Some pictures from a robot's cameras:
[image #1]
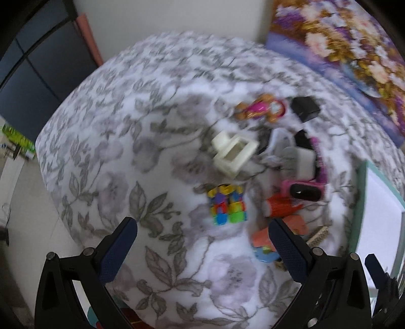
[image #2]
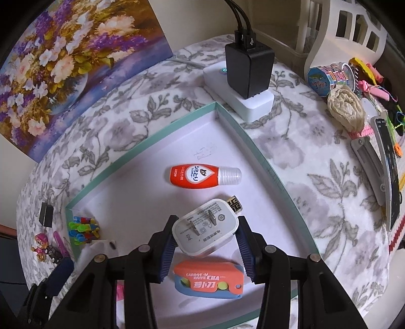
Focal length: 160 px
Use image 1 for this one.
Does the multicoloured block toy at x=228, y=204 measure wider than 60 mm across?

No.

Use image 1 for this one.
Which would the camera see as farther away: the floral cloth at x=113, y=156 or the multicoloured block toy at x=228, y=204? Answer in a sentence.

The farther one is the floral cloth.

